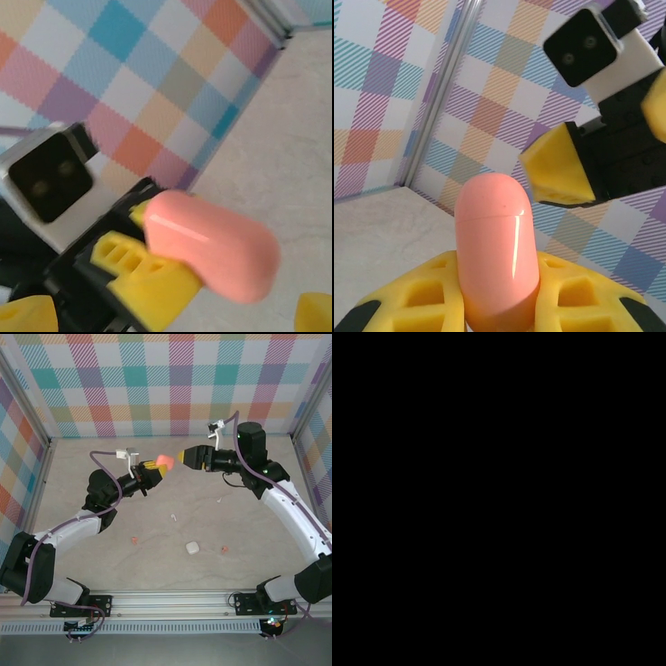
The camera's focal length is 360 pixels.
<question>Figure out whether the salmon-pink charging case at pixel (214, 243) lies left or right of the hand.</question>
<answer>right</answer>
